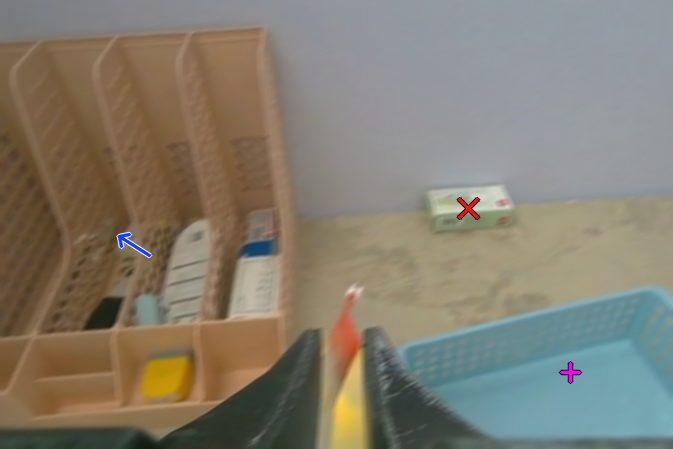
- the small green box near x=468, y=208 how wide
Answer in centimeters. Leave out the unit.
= 6.0
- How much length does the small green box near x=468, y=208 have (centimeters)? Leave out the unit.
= 11.5
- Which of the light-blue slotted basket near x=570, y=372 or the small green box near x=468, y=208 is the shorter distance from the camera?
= light-blue slotted basket
